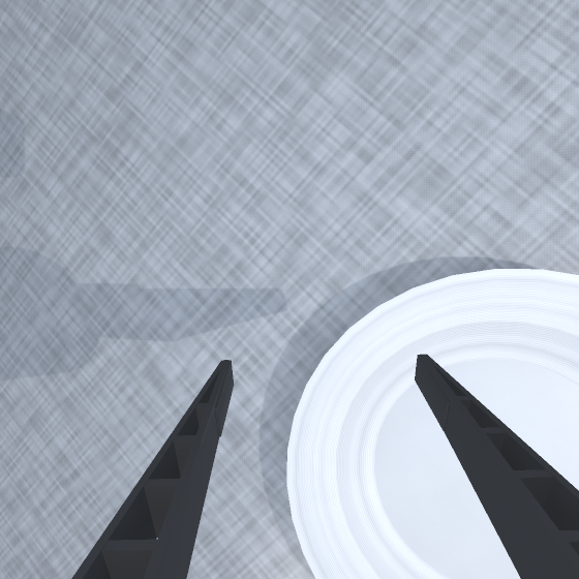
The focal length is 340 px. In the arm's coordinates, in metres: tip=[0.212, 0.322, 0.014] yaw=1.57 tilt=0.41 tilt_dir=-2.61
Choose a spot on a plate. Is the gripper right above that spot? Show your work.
Plate: at (392, 447)
Spot straight below the gripper: (338, 343)
Gap right in the picture ~ 0.027 m
Gap up in the picture ~ -0.061 m
Picture right, in the arm's axes = (cos(yaw), sin(yaw)) = (cos(1.57), sin(1.57)) = (0.001, 1.000)
Picture up, in the arm's axes = (-sin(yaw), cos(yaw)) = (-1.000, 0.001)
Move = gap right * picture right + gap up * picture up = 0.027 * (0.001, 1.000) + (-0.061) * (-1.000, 0.001) = (0.061, 0.027) m
New position = tip + move = (0.212, 0.322) + (0.061, 0.027) = (0.273, 0.349) m
Distance to move = sqrt(0.061**2 + 0.027**2) = 0.067 m
Lined up (within 0.02 m)? 0.067 >= 0.02, so no
